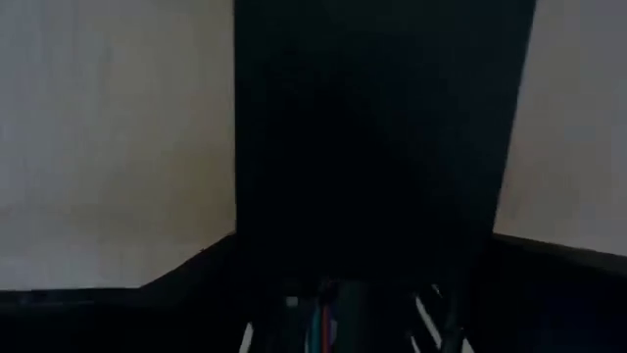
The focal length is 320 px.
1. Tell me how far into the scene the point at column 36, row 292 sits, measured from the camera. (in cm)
12.4 centimetres
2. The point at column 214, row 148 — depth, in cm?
11.0 centimetres
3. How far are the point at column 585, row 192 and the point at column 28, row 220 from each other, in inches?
8.0 inches
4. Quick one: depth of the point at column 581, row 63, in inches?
4.0 inches
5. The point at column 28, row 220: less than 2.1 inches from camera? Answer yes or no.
no
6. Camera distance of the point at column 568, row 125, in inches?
4.2 inches
